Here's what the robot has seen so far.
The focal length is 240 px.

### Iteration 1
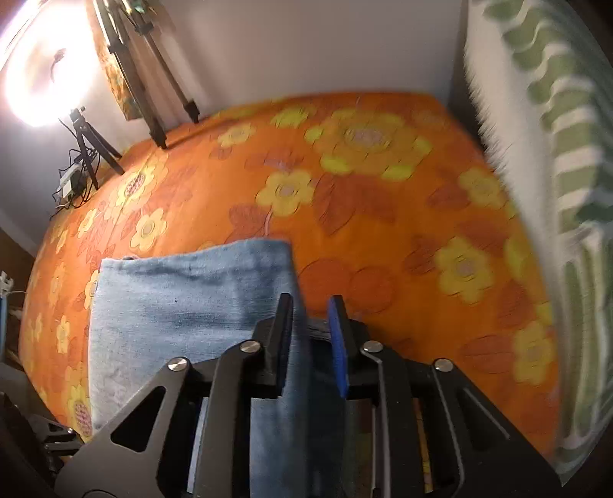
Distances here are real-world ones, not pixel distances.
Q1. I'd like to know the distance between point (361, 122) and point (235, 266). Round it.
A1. About 30 centimetres.


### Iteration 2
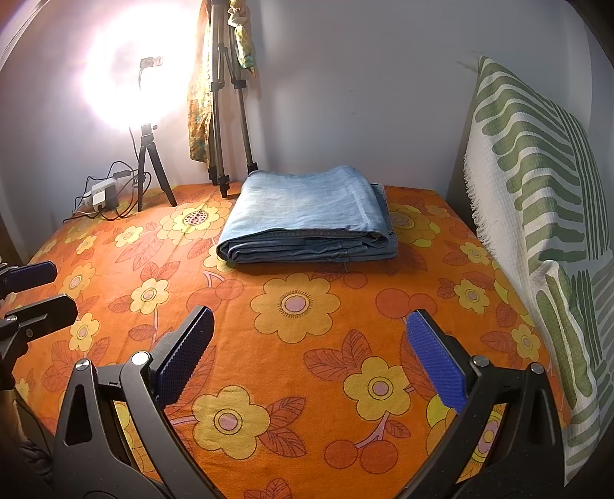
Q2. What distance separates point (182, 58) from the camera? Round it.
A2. About 36 centimetres.

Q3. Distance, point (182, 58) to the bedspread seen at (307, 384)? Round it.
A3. About 65 centimetres.

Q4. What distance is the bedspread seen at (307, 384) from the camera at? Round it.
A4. About 20 centimetres.

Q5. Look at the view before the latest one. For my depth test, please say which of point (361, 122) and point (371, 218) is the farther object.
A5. Point (361, 122).

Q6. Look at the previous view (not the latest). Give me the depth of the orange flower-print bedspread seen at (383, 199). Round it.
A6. About 24 centimetres.

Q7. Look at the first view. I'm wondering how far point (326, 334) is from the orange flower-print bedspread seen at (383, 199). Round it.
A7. About 16 centimetres.

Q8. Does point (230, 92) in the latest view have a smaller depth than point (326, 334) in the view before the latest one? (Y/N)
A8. N.

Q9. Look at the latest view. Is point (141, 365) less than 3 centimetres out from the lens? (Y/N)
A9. N.

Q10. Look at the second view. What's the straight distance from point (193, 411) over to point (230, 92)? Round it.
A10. About 58 centimetres.

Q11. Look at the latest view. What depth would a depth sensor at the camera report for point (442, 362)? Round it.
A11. About 7 centimetres.

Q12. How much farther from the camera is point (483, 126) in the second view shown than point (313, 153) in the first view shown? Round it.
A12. 8 centimetres.

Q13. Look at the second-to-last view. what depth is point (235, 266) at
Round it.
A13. About 15 centimetres.

